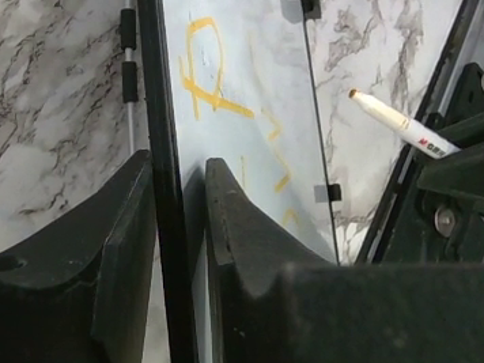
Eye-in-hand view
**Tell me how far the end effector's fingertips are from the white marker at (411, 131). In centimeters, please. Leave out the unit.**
13.0

